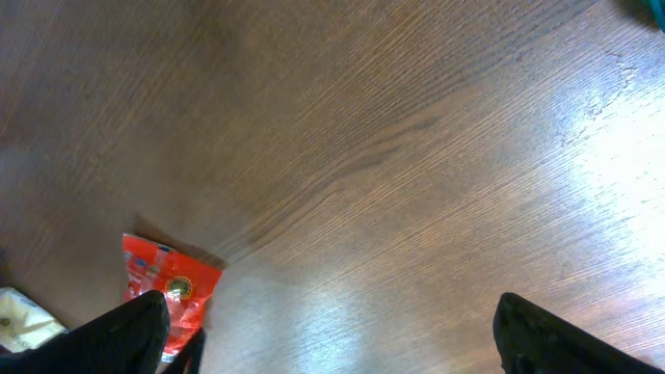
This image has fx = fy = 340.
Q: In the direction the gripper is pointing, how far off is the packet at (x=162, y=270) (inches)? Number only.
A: 9.2
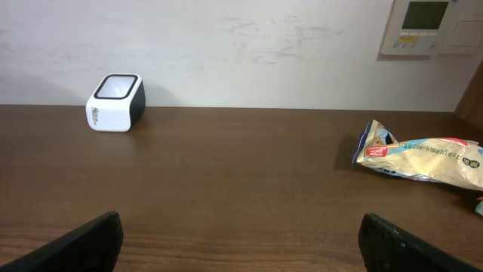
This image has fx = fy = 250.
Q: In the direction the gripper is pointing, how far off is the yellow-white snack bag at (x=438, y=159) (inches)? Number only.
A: 9.3
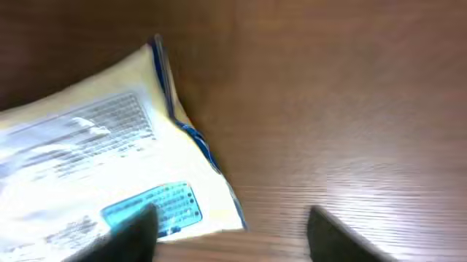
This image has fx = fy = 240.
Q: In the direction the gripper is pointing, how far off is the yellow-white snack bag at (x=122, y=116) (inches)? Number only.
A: 2.3
